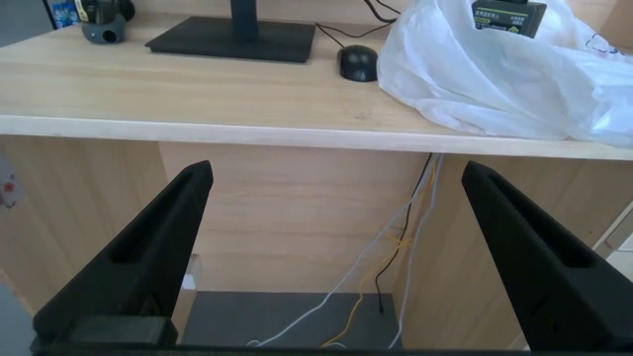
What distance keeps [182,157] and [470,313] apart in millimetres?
783

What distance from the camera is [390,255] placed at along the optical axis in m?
1.058

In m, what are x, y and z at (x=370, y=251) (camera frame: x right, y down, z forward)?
(0.184, 0.220, 1.050)

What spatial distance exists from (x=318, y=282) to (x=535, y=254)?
112.8cm

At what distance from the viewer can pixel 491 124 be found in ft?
0.957

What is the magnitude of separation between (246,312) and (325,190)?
555 mm

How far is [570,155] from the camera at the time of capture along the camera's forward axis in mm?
303

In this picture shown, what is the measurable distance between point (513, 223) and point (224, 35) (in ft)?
1.640

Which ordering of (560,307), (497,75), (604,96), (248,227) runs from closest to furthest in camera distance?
(560,307) → (604,96) → (497,75) → (248,227)

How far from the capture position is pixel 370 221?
0.978 m

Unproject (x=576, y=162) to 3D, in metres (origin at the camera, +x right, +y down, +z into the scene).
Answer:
(0.364, -0.031, 0.437)

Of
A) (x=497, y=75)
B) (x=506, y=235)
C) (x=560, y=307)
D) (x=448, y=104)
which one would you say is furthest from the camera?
(x=448, y=104)

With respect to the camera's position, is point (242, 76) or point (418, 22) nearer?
point (418, 22)

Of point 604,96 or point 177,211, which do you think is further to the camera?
point 604,96

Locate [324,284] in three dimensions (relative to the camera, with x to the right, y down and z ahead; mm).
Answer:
(38, 365, 1170)

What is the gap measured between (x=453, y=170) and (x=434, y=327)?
0.423 m

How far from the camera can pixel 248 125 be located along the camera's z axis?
0.956ft

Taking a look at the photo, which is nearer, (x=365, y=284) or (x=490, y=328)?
(x=490, y=328)

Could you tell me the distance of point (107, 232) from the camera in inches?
25.11

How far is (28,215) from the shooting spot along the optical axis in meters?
0.455

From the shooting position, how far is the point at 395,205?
0.939m

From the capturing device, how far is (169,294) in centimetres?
9.1

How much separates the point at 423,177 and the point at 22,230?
815mm
